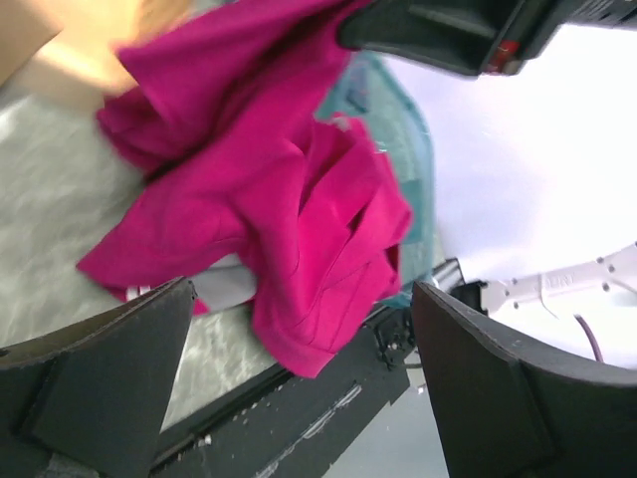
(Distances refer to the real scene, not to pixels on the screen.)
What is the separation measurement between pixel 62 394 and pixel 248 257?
0.272 metres

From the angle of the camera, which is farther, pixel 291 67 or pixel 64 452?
pixel 291 67

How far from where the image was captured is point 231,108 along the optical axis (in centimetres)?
24.7

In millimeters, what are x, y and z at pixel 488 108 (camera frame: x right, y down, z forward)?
(343, -268, 776)

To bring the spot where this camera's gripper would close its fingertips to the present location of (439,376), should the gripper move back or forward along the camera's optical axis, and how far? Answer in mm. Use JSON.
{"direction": "back", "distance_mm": 33}

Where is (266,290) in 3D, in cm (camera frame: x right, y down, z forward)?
(-4.7, 4.5, 35.7)

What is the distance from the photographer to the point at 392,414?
0.562 metres

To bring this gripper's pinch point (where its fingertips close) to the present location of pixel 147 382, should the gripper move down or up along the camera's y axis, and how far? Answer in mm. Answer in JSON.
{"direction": "down", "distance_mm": 22}

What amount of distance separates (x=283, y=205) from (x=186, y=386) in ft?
0.626

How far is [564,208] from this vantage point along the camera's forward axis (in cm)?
73.3

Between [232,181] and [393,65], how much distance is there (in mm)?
739

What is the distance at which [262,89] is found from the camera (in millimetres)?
233

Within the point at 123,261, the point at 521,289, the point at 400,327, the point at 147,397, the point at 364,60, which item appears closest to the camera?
the point at 147,397

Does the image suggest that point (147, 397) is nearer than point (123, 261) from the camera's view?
Yes

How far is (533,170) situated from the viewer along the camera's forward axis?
2.463ft

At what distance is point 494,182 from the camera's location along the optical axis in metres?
0.797

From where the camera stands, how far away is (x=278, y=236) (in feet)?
0.965

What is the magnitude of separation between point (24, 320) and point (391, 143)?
59.3cm

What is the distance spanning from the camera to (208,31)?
0.200m

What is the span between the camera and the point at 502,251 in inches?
32.12

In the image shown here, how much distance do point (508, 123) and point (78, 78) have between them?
0.740 metres

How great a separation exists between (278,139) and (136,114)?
4.81 inches

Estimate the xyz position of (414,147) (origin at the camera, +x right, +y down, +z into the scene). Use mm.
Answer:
(170, -164, 681)

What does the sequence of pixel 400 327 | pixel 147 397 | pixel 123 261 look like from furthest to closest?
pixel 400 327, pixel 123 261, pixel 147 397

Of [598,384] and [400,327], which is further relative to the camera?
[400,327]

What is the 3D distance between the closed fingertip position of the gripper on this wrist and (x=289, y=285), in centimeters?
17.7

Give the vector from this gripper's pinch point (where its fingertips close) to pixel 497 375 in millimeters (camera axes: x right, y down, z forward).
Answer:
(43, 10, -71)
